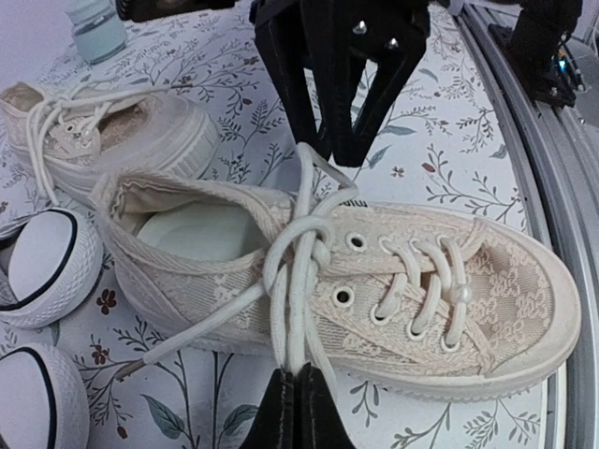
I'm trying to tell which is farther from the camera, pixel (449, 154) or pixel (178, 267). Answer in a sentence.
Pixel (449, 154), it's more distant.

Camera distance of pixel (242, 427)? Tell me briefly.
138 mm.

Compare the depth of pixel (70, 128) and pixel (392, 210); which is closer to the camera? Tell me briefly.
Pixel (392, 210), it seems.

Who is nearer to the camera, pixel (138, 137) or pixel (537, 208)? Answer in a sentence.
It looks like pixel (138, 137) is nearer.

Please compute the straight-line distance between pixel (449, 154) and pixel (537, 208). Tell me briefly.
Around 94 mm.

